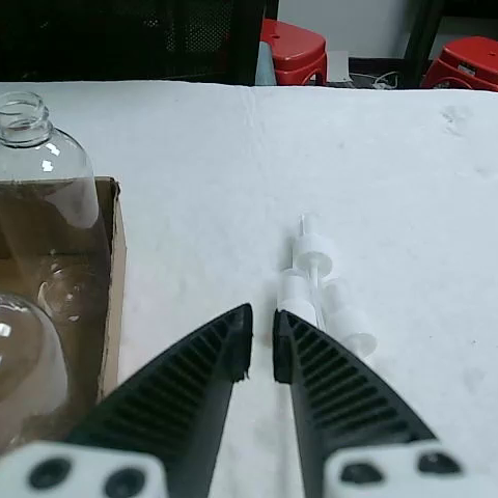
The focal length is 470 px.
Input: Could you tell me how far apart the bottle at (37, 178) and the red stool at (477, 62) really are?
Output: 166.2 cm
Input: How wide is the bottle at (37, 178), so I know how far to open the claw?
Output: 4.2 cm
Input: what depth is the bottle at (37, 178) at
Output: 18.7 cm
